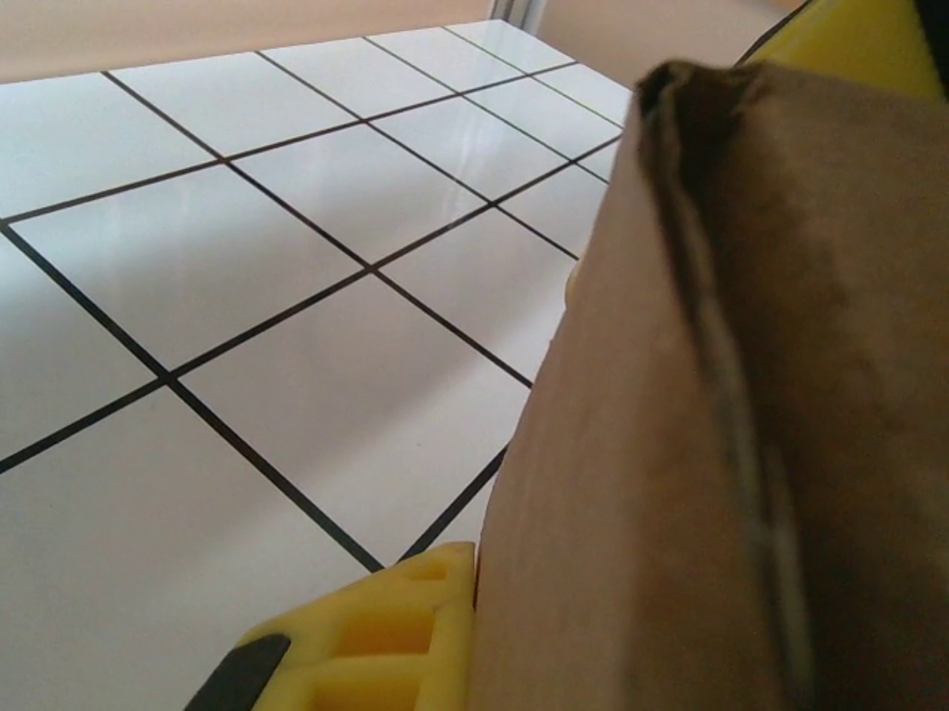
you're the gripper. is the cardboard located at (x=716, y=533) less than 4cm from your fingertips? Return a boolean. false
